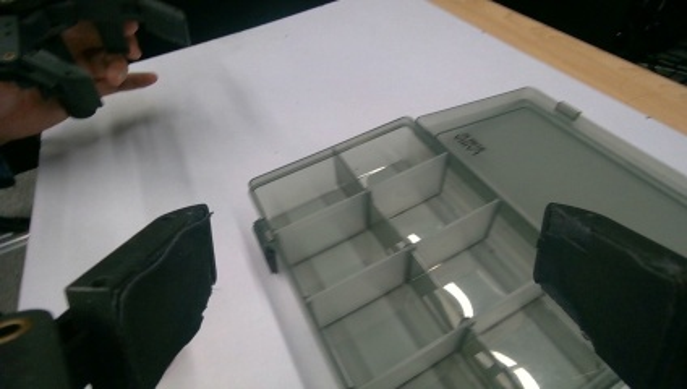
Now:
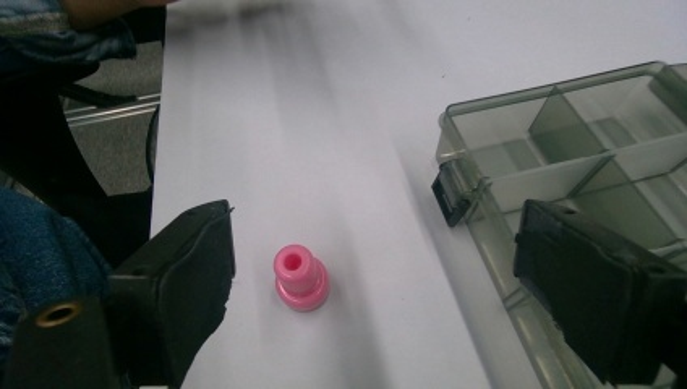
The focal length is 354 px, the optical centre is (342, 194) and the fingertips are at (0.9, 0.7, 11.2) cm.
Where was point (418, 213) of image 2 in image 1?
[252, 267]
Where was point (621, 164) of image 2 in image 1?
[376, 199]
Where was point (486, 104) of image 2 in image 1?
[282, 172]
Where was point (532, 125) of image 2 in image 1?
[337, 178]
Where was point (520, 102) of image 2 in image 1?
[311, 165]
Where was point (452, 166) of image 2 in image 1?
[256, 226]
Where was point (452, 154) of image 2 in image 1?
[258, 218]
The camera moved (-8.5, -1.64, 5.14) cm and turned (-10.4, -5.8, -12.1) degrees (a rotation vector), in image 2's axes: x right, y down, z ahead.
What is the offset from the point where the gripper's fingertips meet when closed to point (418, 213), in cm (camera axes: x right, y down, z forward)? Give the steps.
In image 1: (252, 267)
Lens distortion: small
Corrected for the turn = (252, 267) rotated by (10.4, 5.8, 12.1) degrees = (284, 185)
Shift in x = 284 - 418 = -134 px
Pixels from centre = 284 - 342 = -58 px
Depth = (focal length * move right - pixels from centre * move ahead) / shift = (354 * (-8.5) - (-58) * 5.14) / (-134) = (-3009 - (-298.12)) / (-134) = -2710.88 / (-134) = 20.2 cm
Right of the camera = (x - centre x) * depth / focal length = (418 - 342) * 20.2 / 354 = 4.3 cm
Down from the camera = (y - centre y) * depth / focal length = (213 - 194) * 20.2 / 354 = 1.1 cm
Offset = (right, down, depth) - fingertips = (4.3, 1.1, 20.2) - (0.9, 0.7, 11.2) = (3.4, 0.4, 9.0) cm
Between the fingers? no
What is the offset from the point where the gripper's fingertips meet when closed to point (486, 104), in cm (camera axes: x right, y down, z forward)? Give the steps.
In image 1: (282, 172)
Lens distortion: small
Corrected for the turn = (282, 172) rotated by (10.4, 5.8, 12.1) degrees = (330, 98)
Shift in x = 330 - 486 = -156 px
Pixels from centre = 330 - 342 = -12 px
Depth = (focal length * move right - pixels from centre * move ahead) / shift = (354 * (-8.5) - (-12) * 5.14) / (-156) = (-3009 - (-61.68)) / (-156) = -2947.32 / (-156) = 18.9 cm
Right of the camera = (x - centre x) * depth / focal length = (486 - 342) * 18.9 / 354 = 7.7 cm
Down from the camera = (y - centre y) * depth / focal length = (104 - 194) * 18.9 / 354 = -4.8 cm
Offset = (right, down, depth) - fingertips = (7.7, -4.8, 18.9) - (0.9, 0.7, 11.2) = (6.8, -5.5, 7.7) cm
Between the fingers? no
